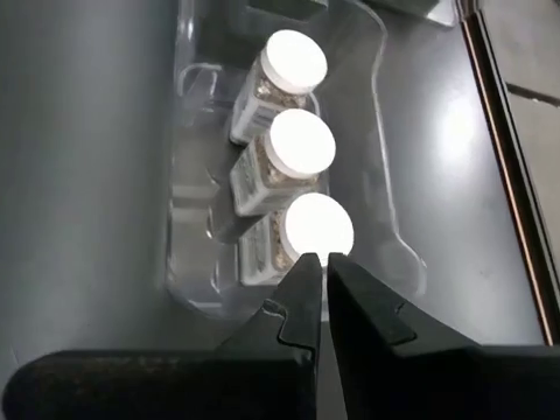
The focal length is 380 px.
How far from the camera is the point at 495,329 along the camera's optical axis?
1.318 ft

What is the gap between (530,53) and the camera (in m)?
2.265

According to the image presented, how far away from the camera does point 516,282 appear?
1.429 feet

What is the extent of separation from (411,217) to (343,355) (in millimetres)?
345

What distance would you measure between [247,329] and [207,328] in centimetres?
24.8

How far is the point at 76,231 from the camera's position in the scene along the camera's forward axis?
11.24 inches

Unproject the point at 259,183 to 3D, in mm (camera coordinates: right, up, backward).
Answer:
(-14, 19, -271)

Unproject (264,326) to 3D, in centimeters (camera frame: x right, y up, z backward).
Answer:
(-0.3, -2.0, -6.5)

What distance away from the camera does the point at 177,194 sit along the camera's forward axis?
322 mm

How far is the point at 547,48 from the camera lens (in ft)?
7.757

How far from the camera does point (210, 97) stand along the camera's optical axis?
0.362m

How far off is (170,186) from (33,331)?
14.0 cm

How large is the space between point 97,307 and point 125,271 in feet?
0.101

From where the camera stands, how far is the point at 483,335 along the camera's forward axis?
0.394 metres

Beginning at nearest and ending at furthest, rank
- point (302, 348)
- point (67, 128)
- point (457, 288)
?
point (302, 348), point (67, 128), point (457, 288)

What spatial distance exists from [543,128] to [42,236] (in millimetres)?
2469

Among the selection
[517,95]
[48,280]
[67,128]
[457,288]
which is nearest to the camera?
[48,280]

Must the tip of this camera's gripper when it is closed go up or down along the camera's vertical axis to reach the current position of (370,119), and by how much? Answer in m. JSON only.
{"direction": "up", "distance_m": 0.096}

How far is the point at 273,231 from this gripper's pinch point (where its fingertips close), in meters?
0.137

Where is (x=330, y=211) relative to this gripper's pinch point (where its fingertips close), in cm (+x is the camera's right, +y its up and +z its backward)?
(1.7, 1.7, -13.0)

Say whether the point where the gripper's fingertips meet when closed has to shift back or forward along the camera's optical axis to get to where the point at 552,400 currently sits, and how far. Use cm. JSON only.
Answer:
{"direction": "back", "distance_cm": 7.4}

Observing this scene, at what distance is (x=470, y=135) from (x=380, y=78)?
0.145 meters

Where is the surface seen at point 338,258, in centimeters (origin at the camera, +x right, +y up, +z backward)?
(1.6, -1.3, -10.0)

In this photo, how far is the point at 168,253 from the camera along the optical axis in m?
0.305

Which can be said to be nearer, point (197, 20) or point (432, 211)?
point (197, 20)

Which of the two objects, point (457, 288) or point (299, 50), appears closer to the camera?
point (299, 50)
